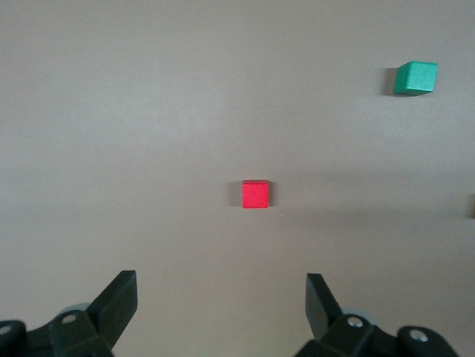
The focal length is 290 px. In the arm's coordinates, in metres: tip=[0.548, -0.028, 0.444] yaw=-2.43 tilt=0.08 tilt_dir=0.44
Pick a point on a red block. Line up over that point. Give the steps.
Red block: pixel (254, 189)
Going straight down, the gripper lands at: (249, 199)
Gap right in the picture ≈ 0.010 m
Gap up in the picture ≈ 0.019 m
Picture right, in the arm's axes = (cos(yaw), sin(yaw)) = (cos(-2.43), sin(-2.43)) = (-0.757, -0.653)
Picture up, in the arm's axes = (-sin(yaw), cos(yaw)) = (0.653, -0.757)
Move = gap right * picture right + gap up * picture up = 0.010 * (-0.757, -0.653) + 0.019 * (0.653, -0.757) = (0.005, -0.021) m
New position = tip + move = (0.548, -0.028) + (0.005, -0.021) = (0.553, -0.049) m
Length of the move = sqrt(0.005^2 + (-0.021)^2) = 0.022 m
Lined up before moving (within 0.02 m)? 0.022 >= 0.02, so no
